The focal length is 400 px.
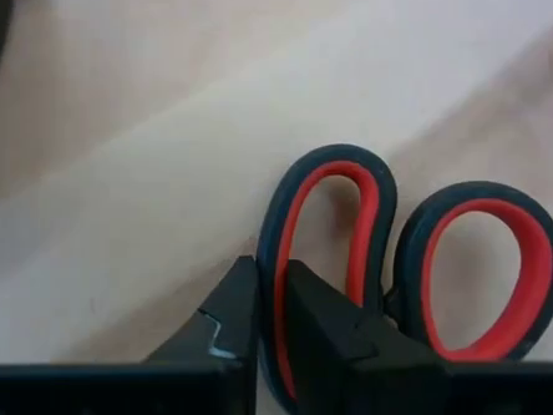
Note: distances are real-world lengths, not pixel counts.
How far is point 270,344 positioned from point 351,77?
6.9cm

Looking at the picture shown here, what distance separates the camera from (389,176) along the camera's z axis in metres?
0.10

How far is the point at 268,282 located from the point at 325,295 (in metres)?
0.01

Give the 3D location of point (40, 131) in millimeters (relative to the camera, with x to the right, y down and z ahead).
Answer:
(-58, -19, 93)

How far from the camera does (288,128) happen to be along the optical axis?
10.3cm

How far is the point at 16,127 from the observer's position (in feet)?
0.30

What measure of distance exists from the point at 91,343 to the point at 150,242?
0.091 feet

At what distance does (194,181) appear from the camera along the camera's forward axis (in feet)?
0.32

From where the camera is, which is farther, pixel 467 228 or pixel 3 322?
pixel 467 228

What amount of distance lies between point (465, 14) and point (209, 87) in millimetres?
71

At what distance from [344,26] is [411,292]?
2.69 inches

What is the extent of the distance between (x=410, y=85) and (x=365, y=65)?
0.01 meters

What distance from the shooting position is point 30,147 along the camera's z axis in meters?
0.09

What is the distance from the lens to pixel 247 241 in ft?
0.32

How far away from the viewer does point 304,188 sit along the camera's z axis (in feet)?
0.31

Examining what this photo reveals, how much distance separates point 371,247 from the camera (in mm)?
95

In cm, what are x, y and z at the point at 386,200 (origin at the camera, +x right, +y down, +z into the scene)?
(2.5, -0.2, 9.6)

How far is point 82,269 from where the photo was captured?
92 mm

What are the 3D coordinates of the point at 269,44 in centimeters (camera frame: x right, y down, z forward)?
(-0.2, -4.2, 10.3)
